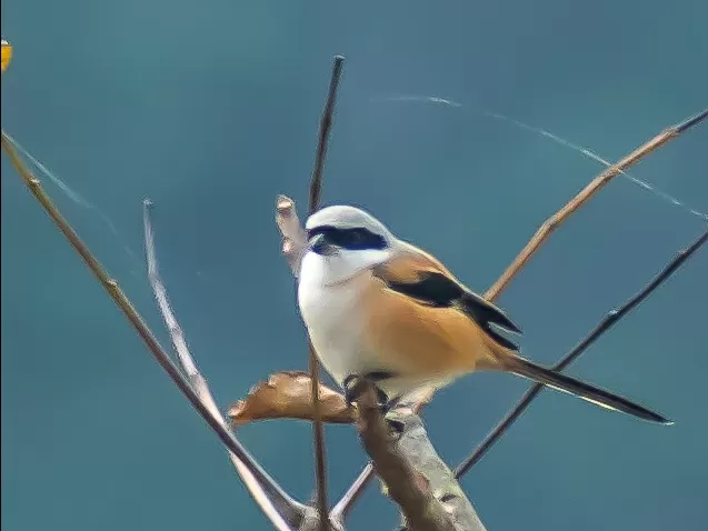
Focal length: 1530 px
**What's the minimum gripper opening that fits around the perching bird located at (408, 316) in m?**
That'd be about 0.075 m.

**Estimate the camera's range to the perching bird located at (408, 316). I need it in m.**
Estimated at 0.700 m.

